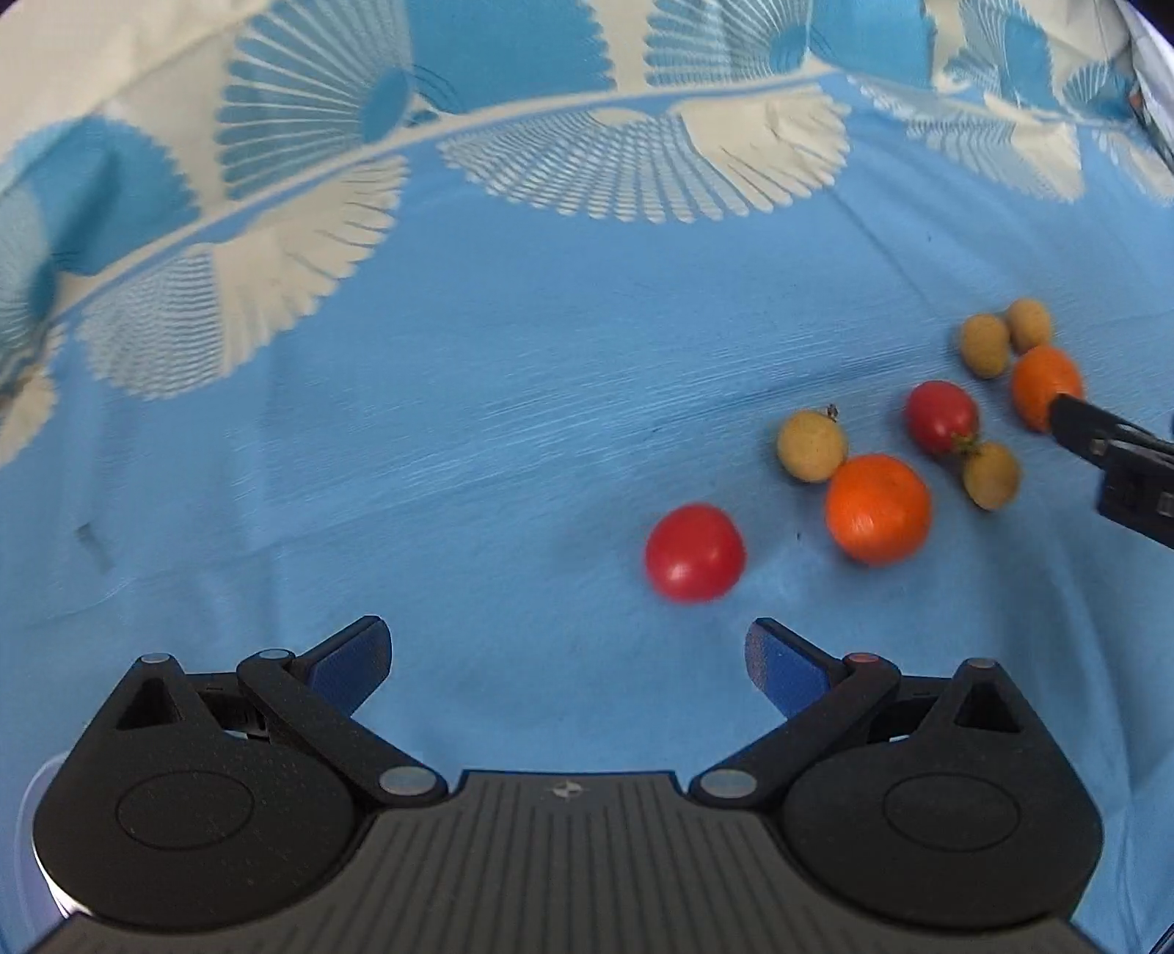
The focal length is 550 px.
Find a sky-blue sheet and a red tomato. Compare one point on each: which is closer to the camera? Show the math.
Sky-blue sheet: at (441, 441), depth ≈ 20.6 cm
Red tomato: at (694, 552), depth ≈ 15.6 cm
Comparison: 15.6 < 20.6
Closer to the camera: red tomato
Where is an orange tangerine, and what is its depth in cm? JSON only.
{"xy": [877, 508], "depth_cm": 15.2}
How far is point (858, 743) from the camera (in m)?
0.07
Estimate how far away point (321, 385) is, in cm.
22.6
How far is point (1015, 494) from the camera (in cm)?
15.7
